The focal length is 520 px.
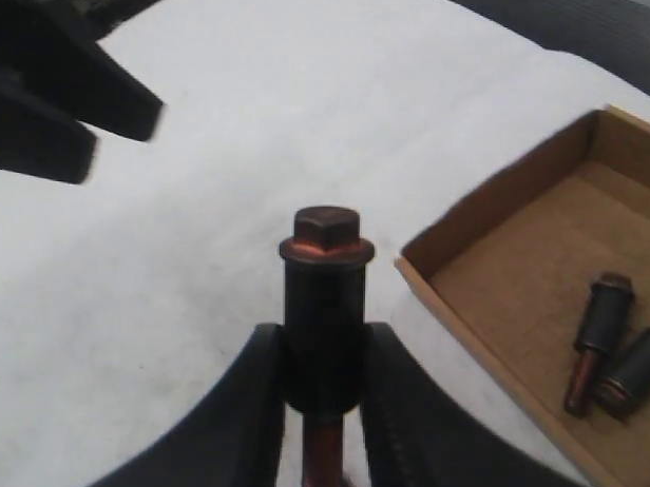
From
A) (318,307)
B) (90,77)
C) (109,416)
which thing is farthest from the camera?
(109,416)

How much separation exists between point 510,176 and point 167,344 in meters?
0.24

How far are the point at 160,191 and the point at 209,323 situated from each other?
140mm

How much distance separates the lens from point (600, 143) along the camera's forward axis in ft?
1.01

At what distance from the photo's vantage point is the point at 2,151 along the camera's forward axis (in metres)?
0.19

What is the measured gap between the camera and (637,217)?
0.29 metres

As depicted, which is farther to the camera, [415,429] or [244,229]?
[244,229]

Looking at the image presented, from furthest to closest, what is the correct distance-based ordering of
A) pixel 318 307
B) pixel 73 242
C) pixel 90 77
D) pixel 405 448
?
pixel 73 242
pixel 90 77
pixel 318 307
pixel 405 448

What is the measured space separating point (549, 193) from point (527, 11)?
0.592 ft

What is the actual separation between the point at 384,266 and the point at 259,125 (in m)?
0.18

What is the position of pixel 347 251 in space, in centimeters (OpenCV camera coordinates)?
(0.5, 0.2, 10.6)

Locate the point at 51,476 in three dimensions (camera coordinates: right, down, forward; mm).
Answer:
(-165, 140, 321)

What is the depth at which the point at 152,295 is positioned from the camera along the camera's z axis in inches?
14.57

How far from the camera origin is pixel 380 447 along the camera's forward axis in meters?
0.10

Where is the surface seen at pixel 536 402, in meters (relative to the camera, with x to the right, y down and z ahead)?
(0.089, 0.067, 0.223)

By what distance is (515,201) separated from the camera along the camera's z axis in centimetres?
31.3

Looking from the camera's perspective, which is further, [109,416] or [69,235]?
[69,235]

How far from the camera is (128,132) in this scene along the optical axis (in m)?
0.24

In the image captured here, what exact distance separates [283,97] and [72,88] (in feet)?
0.76

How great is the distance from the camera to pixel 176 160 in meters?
0.44

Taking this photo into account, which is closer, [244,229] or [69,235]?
[244,229]

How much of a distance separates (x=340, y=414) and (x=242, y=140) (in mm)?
344

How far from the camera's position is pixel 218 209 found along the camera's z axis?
1.295ft
